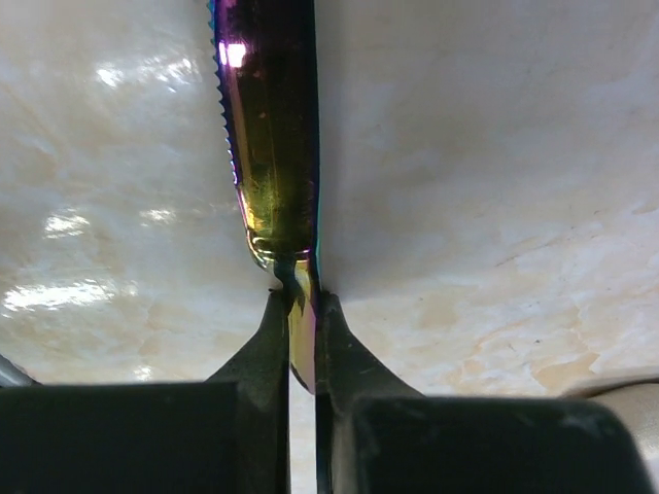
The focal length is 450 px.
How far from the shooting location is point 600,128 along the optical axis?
0.334 ft

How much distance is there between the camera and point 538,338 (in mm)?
187

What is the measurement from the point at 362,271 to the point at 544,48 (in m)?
0.08

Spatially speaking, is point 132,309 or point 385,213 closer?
point 385,213

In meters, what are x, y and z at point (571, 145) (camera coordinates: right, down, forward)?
(0.056, -0.024, 0.106)

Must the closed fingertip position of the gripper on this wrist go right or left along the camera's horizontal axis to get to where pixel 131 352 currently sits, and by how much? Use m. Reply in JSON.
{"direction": "left", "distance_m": 0.071}

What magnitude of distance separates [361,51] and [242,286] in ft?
0.27

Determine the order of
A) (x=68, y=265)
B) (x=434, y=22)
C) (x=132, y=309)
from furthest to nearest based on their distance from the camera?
(x=132, y=309)
(x=68, y=265)
(x=434, y=22)

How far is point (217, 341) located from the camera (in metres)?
0.17

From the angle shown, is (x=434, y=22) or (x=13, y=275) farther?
(x=13, y=275)

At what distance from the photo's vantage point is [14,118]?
3.44 inches

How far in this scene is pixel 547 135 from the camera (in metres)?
0.10

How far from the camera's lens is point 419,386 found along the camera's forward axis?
75mm

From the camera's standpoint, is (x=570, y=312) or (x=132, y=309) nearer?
(x=132, y=309)

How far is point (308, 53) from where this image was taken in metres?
0.08

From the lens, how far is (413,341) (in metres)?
0.18

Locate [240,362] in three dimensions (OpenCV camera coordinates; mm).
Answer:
(-18, 23, 87)

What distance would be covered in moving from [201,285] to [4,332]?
0.264 ft

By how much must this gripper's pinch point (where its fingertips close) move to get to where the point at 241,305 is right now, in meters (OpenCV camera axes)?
(-0.022, 0.000, 0.001)

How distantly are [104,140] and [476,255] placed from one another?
0.348 ft

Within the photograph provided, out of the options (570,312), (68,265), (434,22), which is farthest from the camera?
(570,312)

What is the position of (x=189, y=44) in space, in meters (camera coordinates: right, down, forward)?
(-0.025, -0.037, 0.079)

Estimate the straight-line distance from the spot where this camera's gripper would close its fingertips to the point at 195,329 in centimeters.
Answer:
4.5

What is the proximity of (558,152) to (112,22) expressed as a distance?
9.8cm

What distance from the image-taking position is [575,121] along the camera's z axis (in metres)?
0.10

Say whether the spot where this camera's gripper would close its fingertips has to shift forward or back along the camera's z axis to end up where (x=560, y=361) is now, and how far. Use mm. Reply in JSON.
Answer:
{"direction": "forward", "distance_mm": 60}

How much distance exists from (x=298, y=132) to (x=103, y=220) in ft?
0.19
